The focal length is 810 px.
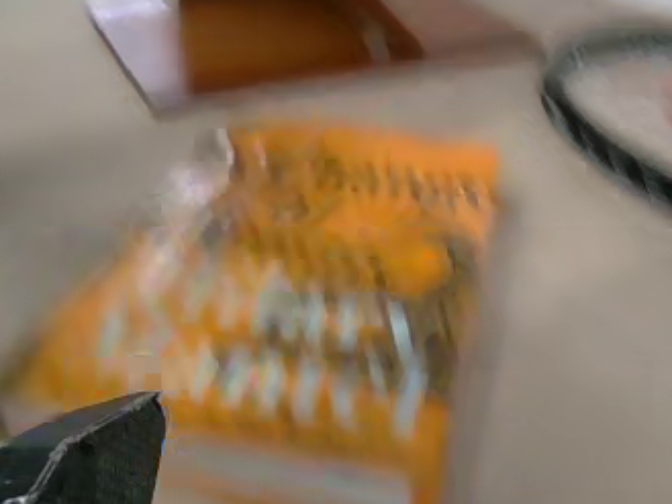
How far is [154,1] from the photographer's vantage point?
63.8 cm

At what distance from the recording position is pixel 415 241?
0.341 m

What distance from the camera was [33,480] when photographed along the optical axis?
0.071 metres

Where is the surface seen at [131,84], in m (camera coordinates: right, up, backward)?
(-0.128, 0.105, -0.526)

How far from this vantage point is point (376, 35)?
58.0 cm

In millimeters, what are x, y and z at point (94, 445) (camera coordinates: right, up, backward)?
(-25, -20, -82)

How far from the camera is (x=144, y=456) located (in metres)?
0.096

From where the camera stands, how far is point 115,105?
0.499 metres

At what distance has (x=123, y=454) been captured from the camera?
0.293 feet

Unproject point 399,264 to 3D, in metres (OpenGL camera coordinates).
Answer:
(0.026, -0.005, -0.325)

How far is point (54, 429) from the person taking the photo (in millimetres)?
82

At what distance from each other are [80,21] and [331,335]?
0.428 metres

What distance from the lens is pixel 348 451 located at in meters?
0.247
